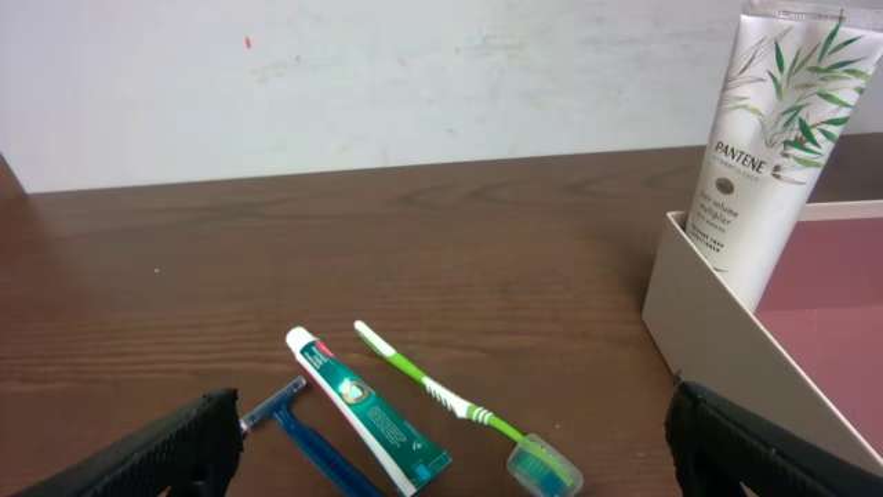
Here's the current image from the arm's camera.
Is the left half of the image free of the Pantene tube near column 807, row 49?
Yes

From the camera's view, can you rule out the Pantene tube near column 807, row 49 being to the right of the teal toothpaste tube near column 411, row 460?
No

